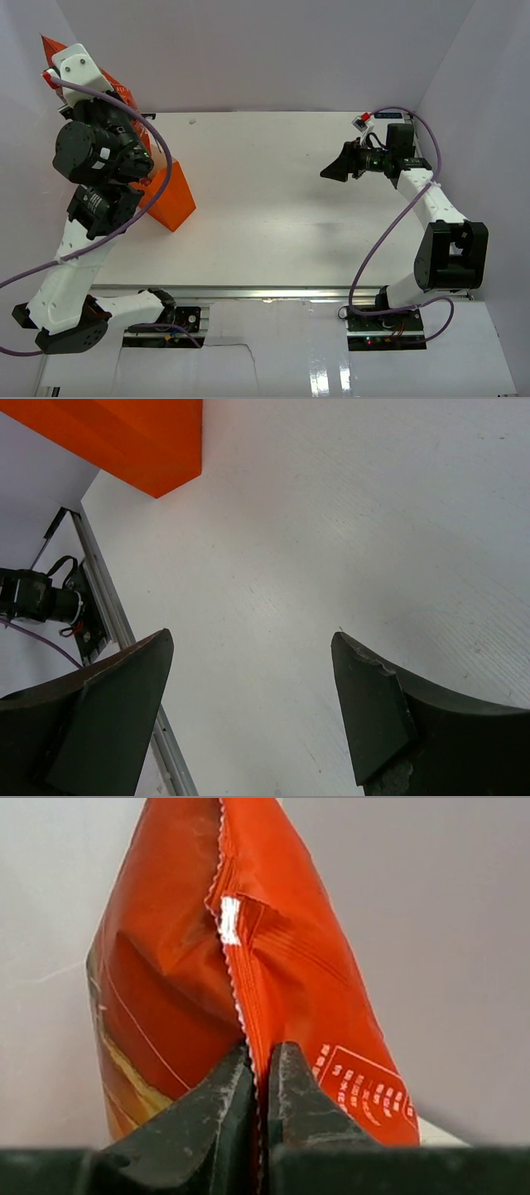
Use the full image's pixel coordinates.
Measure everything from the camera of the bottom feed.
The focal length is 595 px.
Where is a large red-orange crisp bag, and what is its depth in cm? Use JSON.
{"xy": [284, 951], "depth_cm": 14.2}
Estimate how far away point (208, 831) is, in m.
0.14
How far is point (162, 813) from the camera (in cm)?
14.7
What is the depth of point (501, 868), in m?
0.63
